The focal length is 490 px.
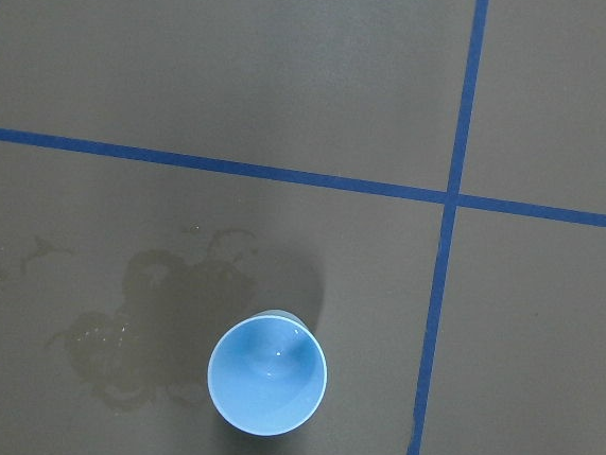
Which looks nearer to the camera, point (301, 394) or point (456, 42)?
point (301, 394)

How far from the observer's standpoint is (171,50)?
394 mm

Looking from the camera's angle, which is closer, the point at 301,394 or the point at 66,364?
the point at 301,394

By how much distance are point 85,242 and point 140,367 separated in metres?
0.110

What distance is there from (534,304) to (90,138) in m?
0.383

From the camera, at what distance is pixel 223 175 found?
39.5 centimetres

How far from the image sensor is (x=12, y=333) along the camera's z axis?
0.397m

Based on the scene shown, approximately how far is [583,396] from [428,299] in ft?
0.493

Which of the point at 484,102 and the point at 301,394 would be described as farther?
the point at 484,102

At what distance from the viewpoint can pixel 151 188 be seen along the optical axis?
395 millimetres

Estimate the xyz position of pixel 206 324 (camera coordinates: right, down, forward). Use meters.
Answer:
(-0.078, 0.078, 0.397)

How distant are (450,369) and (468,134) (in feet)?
0.628

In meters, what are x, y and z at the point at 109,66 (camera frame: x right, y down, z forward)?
(-0.155, -0.129, 0.394)

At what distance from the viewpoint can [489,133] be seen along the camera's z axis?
0.394 metres

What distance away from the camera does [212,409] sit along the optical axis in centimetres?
39.8

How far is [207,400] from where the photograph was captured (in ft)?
1.304

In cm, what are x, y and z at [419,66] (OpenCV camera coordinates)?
(9.4, -13.0, 39.3)

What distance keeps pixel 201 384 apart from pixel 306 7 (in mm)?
315

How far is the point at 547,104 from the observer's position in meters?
0.393

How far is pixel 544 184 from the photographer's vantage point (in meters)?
0.394

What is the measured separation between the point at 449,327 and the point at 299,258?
0.439ft
